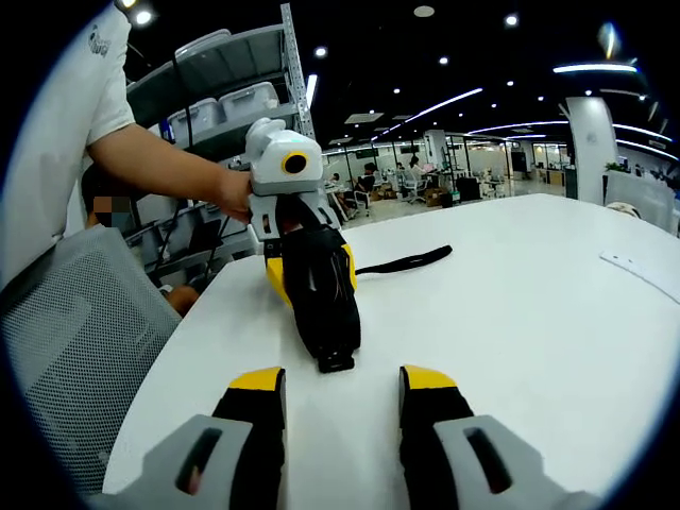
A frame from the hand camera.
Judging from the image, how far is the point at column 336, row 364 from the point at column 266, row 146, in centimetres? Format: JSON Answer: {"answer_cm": 20.2}
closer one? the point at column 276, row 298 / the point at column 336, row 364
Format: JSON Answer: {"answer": "point at column 336, row 364"}
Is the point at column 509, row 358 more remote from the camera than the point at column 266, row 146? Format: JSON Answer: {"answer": false}
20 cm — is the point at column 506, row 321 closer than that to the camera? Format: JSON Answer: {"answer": true}
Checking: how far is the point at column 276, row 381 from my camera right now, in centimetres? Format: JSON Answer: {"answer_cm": 9.1}
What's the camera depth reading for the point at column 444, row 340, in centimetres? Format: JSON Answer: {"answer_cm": 14.4}
